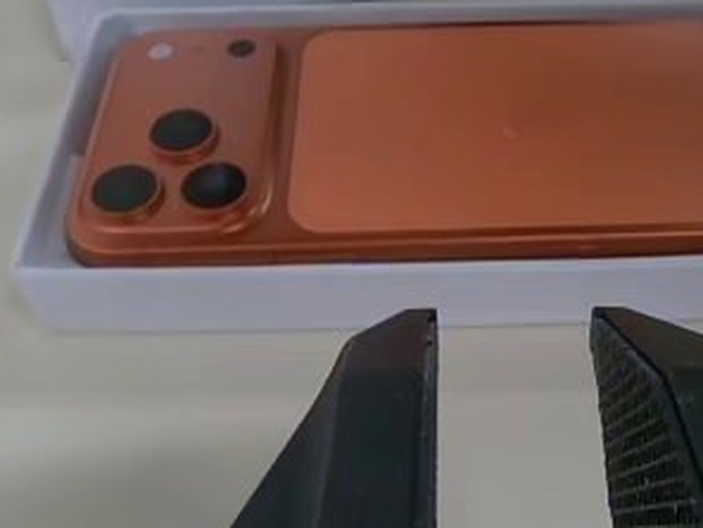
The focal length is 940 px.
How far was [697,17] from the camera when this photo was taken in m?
0.244

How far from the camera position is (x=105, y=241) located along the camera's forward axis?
200mm

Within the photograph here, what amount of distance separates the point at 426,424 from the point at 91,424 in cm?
14.0

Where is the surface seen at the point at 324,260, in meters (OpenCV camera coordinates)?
(-0.005, -0.001, 0.198)

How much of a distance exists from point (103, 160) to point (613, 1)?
0.161 meters

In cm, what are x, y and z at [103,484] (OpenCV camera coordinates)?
(-4.8, 4.3, 18.8)

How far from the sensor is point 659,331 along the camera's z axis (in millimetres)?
85

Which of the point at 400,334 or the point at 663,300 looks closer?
the point at 400,334

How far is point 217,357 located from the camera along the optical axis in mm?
208

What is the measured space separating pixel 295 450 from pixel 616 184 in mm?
142

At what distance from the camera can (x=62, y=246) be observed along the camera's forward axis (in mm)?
213

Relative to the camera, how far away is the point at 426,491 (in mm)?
66

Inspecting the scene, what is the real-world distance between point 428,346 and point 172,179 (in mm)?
132

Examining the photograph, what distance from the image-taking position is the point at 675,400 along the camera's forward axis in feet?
0.236

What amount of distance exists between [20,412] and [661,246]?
138 millimetres

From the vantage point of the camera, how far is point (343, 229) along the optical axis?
19.6cm

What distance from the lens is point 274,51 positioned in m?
0.231

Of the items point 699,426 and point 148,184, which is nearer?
point 699,426

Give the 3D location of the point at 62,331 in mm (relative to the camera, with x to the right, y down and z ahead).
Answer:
(-64, 15, 215)

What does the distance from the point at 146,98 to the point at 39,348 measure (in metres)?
0.062

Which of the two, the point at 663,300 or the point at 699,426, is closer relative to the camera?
the point at 699,426
